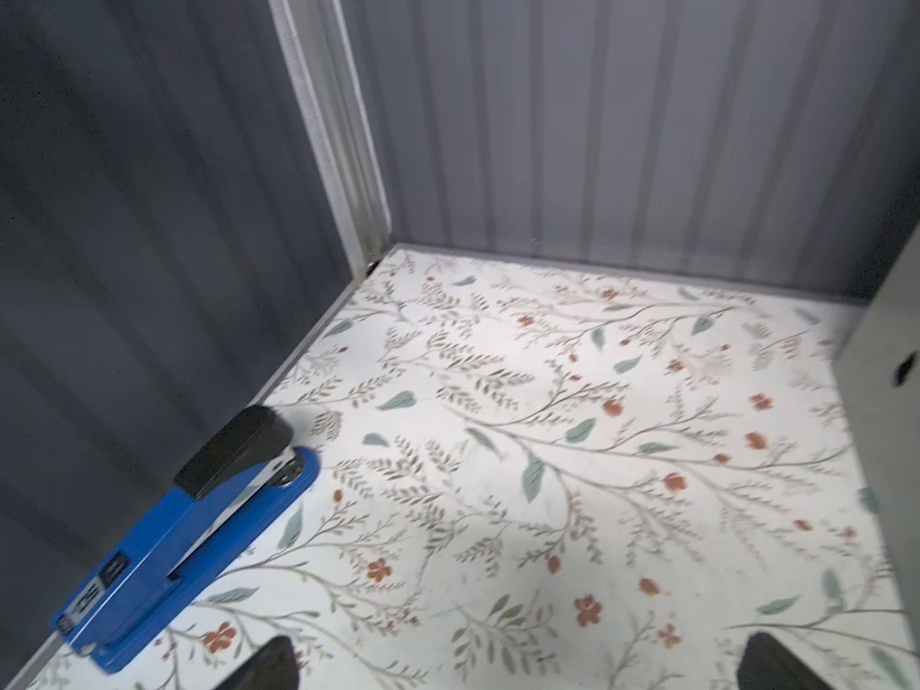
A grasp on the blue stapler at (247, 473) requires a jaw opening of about 52 millimetres.
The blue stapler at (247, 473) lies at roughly 279 millimetres from the camera.
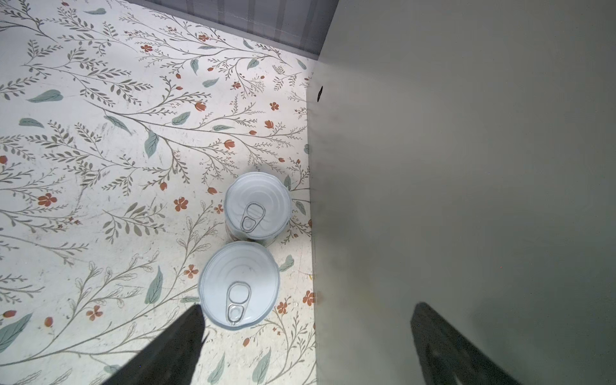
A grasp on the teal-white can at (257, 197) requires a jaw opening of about 74 millimetres.
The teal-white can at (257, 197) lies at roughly 245 millimetres from the camera.
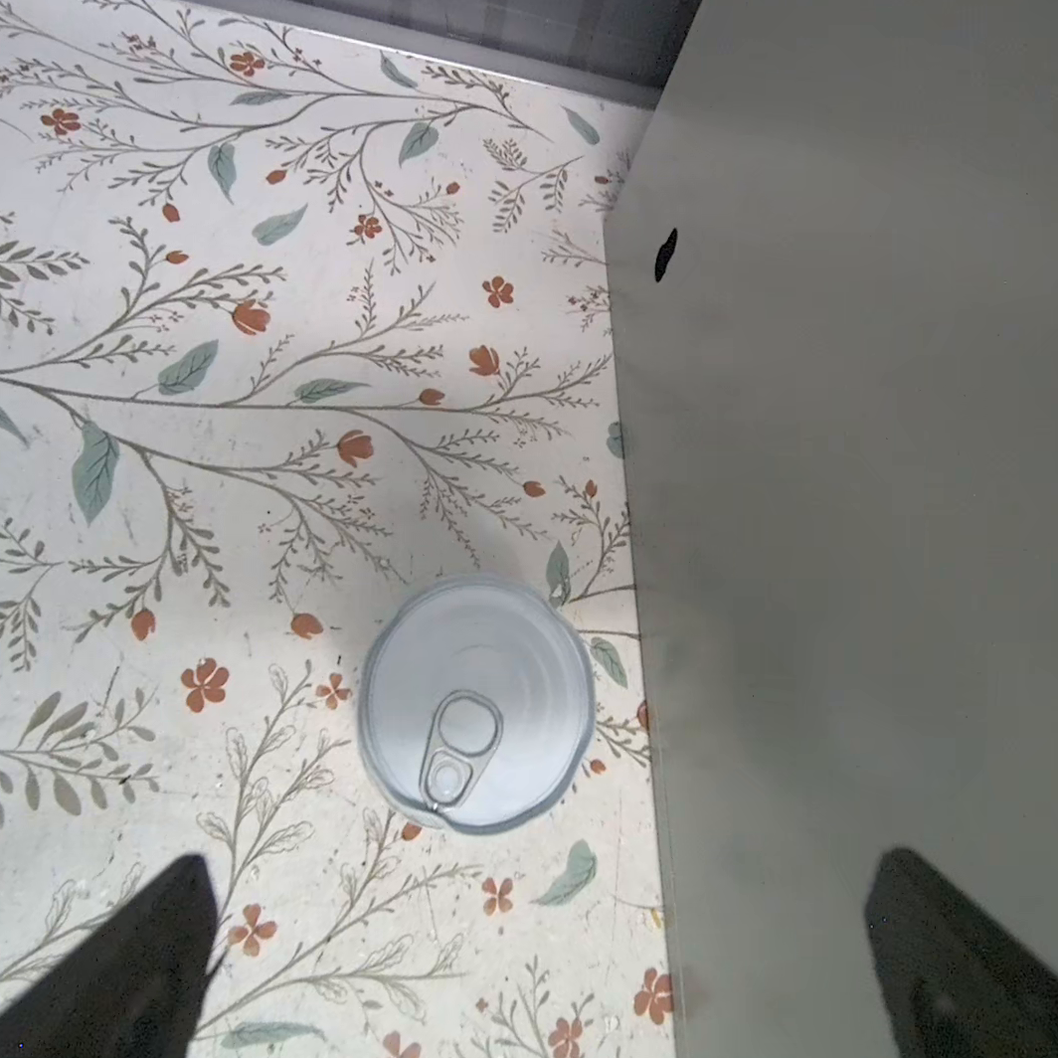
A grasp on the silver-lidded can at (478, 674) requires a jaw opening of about 73 millimetres.
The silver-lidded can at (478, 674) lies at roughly 213 millimetres from the camera.
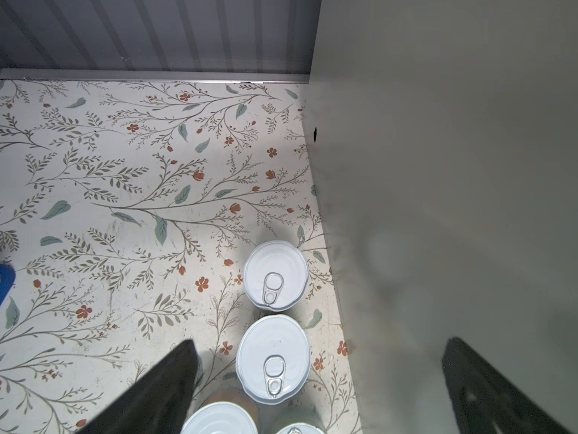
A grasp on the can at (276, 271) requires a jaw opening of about 75 millimetres.
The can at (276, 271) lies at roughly 291 millimetres from the camera.
